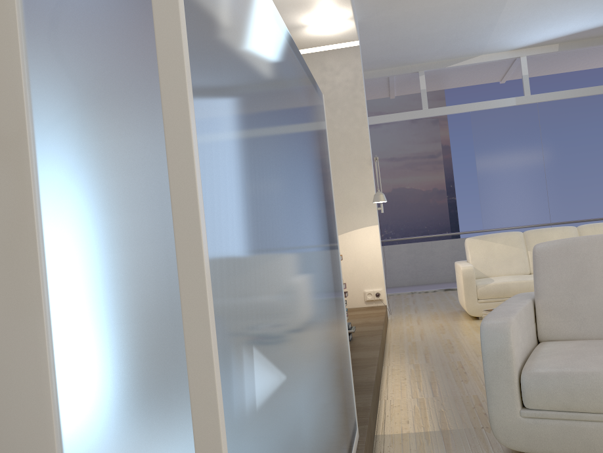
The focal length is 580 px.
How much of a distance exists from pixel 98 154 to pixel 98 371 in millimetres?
281

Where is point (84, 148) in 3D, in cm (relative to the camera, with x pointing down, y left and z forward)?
(-10, 28, 76)

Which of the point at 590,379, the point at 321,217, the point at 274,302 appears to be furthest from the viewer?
the point at 590,379

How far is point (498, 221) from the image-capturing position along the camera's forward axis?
8984 millimetres

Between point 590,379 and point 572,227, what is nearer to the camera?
point 590,379

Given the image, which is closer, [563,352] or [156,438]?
[156,438]

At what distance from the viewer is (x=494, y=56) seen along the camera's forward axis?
29.5ft

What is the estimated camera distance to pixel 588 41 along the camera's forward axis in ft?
28.8

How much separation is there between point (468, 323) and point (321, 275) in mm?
4417

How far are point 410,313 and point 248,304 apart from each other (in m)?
6.24

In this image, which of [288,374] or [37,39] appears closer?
[37,39]

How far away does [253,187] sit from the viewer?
102cm

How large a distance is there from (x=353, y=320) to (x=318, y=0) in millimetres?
3084

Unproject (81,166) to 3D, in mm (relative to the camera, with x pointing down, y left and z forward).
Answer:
(-79, 287, 761)

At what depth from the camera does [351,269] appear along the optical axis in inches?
266

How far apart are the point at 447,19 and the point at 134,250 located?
7389mm

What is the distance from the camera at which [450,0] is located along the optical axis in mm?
6739

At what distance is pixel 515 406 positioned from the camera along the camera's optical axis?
234 cm

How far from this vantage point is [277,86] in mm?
1367

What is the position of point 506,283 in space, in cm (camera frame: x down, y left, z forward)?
(58, -208, 592)

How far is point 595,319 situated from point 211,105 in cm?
244

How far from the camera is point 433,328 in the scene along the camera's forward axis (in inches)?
226

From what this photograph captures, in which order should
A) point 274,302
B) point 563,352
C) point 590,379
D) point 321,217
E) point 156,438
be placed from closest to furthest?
point 156,438, point 274,302, point 321,217, point 590,379, point 563,352
